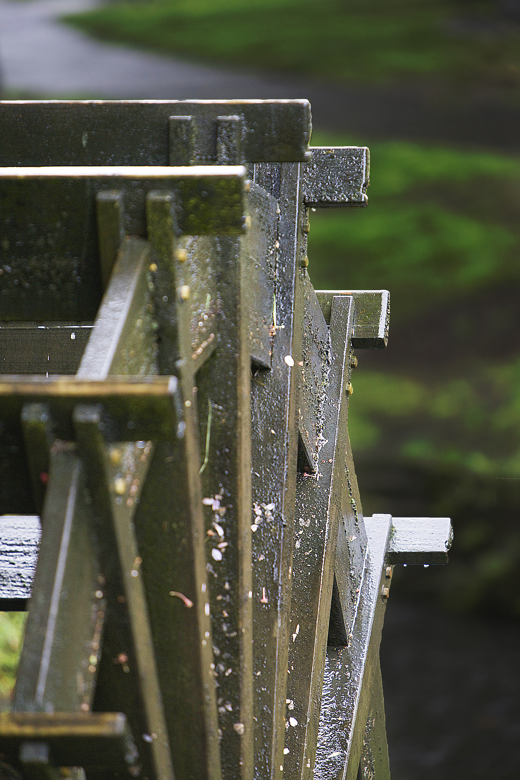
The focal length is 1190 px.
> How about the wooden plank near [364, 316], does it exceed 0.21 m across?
No.
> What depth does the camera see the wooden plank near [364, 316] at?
1.84 m.
